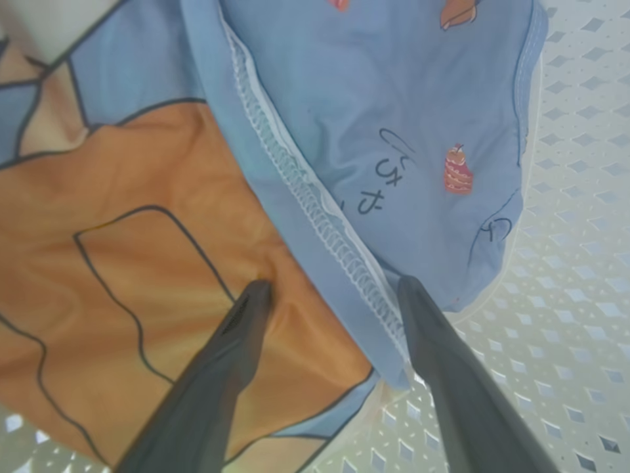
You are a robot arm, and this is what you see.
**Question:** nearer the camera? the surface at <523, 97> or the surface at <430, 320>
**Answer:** the surface at <430, 320>

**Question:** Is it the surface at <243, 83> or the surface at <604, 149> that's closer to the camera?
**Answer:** the surface at <243, 83>

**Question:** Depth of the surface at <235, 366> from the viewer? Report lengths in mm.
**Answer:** 76 mm

